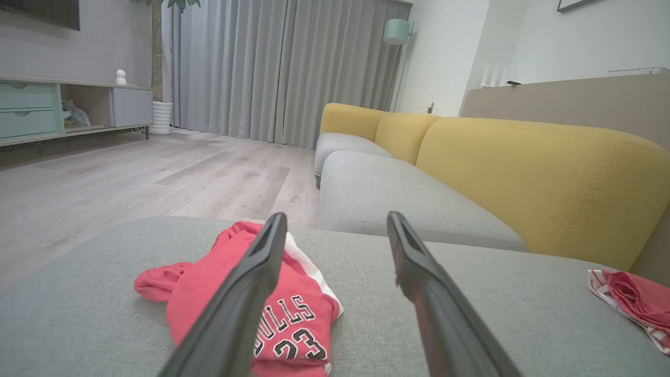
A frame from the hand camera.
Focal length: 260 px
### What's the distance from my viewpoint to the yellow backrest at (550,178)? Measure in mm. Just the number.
715

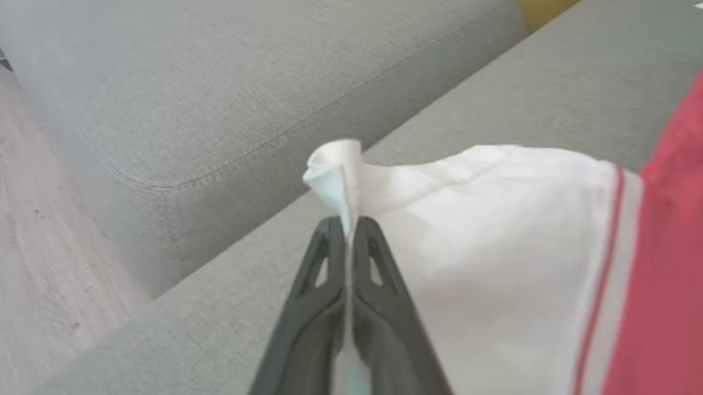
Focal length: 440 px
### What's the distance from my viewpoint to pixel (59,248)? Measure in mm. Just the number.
778

